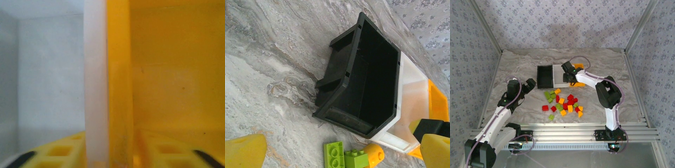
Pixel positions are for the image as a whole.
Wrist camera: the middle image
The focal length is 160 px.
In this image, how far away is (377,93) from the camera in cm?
30.3

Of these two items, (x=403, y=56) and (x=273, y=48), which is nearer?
(x=273, y=48)

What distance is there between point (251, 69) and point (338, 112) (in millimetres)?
131

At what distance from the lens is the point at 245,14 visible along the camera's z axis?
0.217m

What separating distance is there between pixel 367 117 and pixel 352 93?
0.055 m

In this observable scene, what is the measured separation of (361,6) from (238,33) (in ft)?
1.002

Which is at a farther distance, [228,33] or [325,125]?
[325,125]

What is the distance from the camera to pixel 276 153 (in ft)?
0.668

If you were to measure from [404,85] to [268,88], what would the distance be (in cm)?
33.1

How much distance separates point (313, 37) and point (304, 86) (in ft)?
0.311

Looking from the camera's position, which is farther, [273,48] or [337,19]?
[337,19]

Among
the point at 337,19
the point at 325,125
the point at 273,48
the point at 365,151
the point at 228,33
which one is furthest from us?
the point at 337,19

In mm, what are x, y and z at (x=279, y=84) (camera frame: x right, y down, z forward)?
(-84, 1, 226)

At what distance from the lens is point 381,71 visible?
1.064 feet

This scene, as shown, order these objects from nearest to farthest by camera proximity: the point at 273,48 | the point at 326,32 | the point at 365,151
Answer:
the point at 273,48 < the point at 365,151 < the point at 326,32

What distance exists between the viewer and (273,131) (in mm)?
207

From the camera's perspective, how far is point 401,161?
0.364 metres

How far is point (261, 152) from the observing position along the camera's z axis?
3.55 inches

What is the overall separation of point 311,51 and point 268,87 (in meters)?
0.099

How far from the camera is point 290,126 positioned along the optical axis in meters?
0.223

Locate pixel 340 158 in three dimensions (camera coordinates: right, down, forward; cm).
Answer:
(0.5, 12.3, 25.2)

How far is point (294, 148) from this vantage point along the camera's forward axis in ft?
0.720

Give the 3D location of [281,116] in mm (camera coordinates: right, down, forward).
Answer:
(-78, 45, 218)
